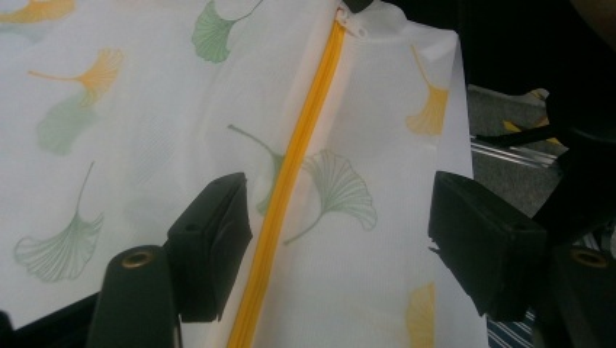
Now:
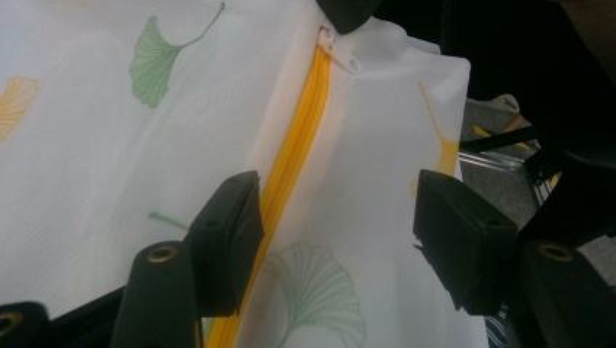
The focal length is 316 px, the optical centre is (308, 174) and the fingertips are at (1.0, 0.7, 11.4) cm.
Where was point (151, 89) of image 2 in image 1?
[212, 51]
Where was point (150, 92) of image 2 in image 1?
[211, 53]
